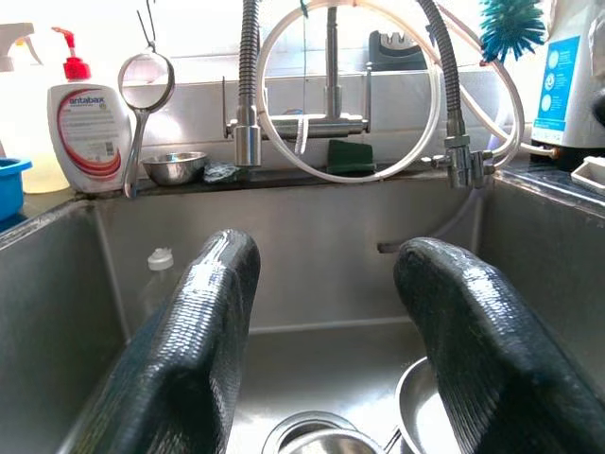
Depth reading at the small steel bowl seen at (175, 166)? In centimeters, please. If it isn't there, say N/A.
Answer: 47.2 cm
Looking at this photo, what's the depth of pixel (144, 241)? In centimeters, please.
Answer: 49.8 cm
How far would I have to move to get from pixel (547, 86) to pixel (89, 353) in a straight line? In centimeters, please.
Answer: 65.2 cm
